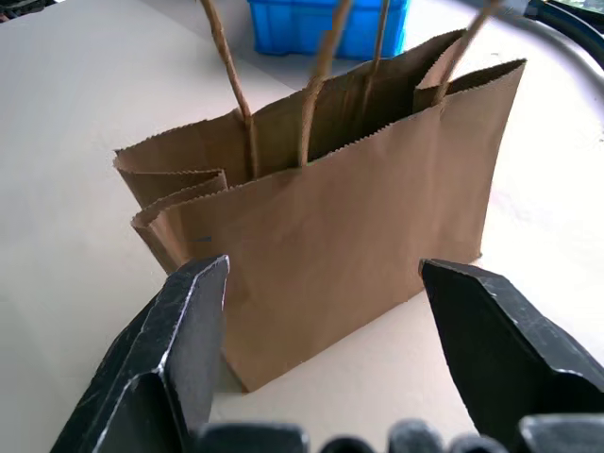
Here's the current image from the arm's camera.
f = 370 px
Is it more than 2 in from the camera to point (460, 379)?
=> Yes.
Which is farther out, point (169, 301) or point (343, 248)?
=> Point (343, 248).
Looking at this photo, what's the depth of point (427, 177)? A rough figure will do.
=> About 8 in.
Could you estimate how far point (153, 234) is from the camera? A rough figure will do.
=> About 5 in.
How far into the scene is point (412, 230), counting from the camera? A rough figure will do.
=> About 8 in.
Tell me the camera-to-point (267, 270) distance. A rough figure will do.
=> About 7 in.
